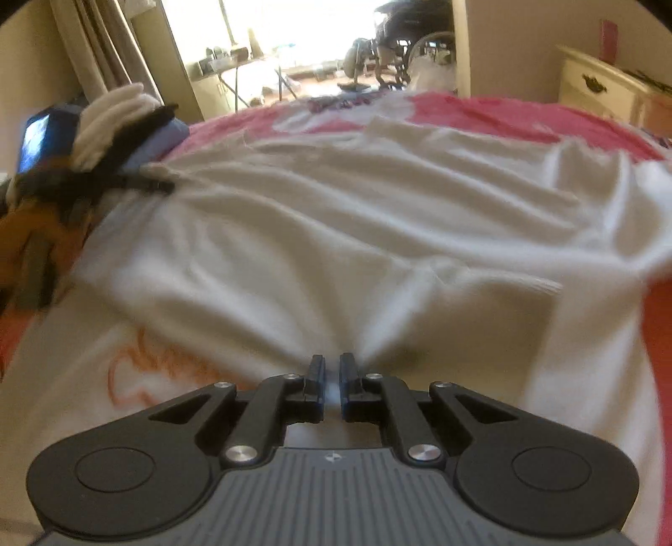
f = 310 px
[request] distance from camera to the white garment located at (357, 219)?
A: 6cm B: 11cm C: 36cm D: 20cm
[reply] D
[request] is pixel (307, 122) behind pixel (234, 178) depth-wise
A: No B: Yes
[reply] B
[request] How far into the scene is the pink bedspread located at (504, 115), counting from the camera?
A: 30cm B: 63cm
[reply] A
